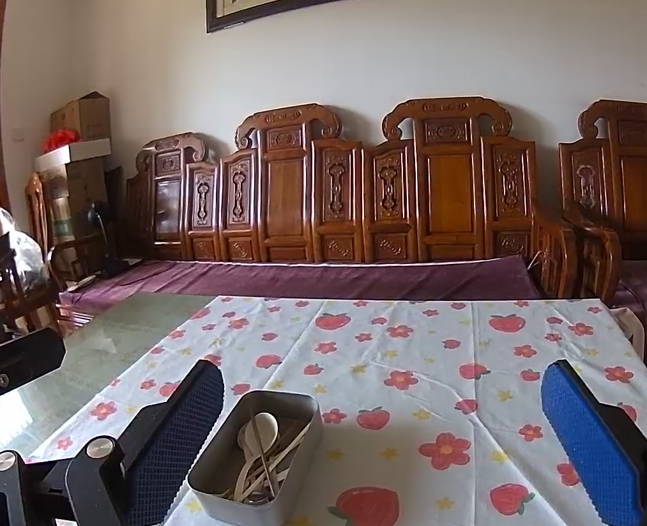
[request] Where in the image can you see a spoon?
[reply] 255,429
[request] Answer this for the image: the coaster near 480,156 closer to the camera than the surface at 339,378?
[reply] No coaster in view
